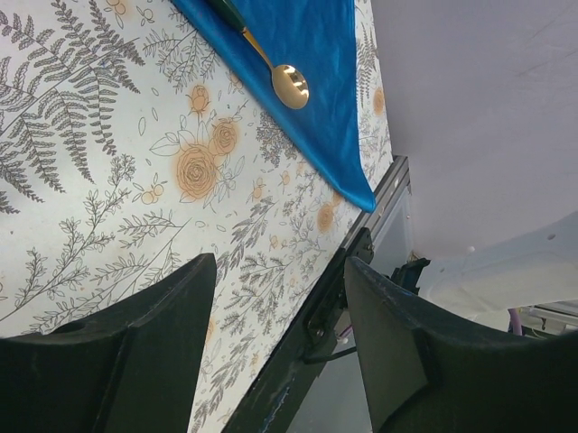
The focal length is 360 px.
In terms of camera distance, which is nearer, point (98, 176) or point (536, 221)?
point (98, 176)

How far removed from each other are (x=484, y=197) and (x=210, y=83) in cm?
55.6

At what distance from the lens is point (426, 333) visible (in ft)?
0.23

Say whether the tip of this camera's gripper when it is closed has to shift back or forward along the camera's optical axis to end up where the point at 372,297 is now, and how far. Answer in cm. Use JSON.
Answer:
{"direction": "back", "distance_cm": 4.6}

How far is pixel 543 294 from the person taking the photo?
0.31 metres

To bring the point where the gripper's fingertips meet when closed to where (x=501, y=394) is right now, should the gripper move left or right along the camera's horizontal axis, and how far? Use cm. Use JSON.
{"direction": "right", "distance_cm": 3.2}

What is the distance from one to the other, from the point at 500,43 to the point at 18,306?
58.5 cm

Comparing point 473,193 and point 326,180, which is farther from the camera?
point 473,193

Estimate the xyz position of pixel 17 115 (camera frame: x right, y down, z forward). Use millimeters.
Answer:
(-139, -54, 183)

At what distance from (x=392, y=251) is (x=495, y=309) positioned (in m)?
0.34

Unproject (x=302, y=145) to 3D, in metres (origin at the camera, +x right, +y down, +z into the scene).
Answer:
(0.023, -0.080, 0.381)

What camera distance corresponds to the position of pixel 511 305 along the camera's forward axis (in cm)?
33.8

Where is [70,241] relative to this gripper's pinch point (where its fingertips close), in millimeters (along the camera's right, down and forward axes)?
(-127, -5, 65)

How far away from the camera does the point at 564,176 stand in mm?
535

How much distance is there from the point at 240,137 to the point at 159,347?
256 mm

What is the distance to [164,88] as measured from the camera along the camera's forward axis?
24.9 cm

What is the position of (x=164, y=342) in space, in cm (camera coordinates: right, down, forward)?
(-2.9, 3.0, 8.7)

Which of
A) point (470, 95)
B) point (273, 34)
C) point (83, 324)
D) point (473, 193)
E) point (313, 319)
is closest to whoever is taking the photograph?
point (83, 324)

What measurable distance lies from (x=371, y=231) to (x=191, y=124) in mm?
403

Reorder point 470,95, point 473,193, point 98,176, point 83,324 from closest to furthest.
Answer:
point 83,324 → point 98,176 → point 470,95 → point 473,193

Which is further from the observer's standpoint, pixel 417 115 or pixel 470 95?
pixel 417 115

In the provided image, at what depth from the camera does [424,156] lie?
2.122 feet

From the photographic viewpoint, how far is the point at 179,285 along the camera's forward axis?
0.10 m

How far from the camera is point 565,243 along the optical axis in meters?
0.28

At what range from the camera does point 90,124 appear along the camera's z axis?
0.699ft

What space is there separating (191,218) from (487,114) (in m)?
0.49

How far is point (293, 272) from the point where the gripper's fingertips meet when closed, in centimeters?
27.5
